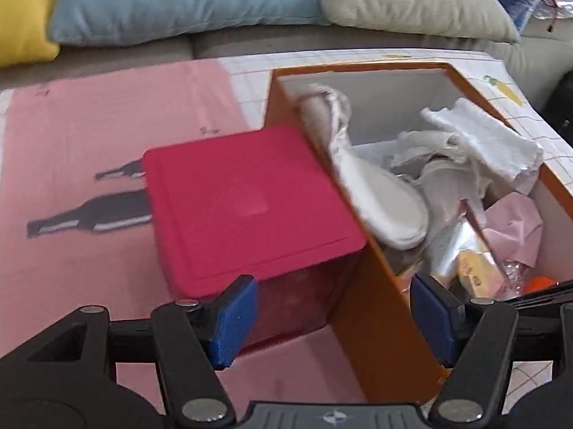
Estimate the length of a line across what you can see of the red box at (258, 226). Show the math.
True size ≈ 15.8 cm
Endpoints: (241, 133), (278, 337)
Apparent size = √((278 − 241)² + (337 − 133)²) = 207 px
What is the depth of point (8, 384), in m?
0.06
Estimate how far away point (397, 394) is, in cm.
27.7
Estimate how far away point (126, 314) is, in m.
0.32
